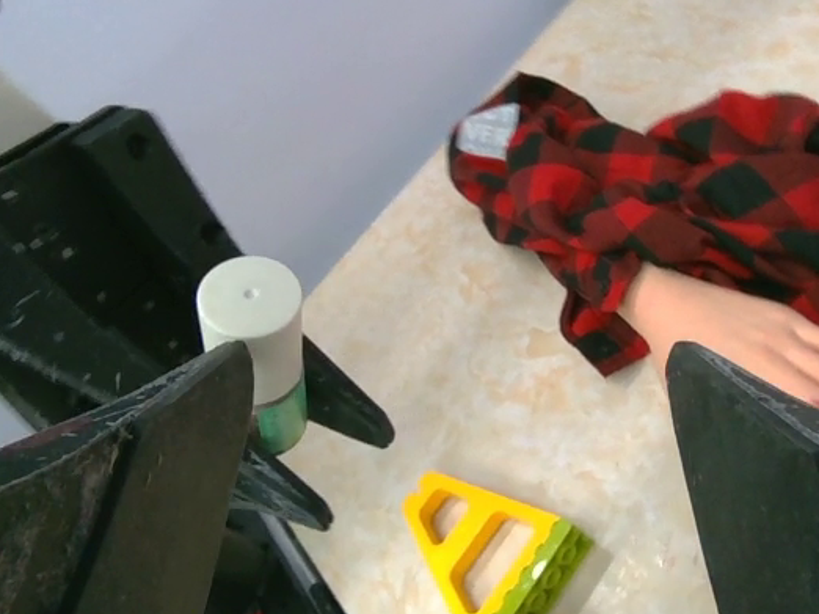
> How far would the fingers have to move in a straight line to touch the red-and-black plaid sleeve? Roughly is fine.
0.34 metres.
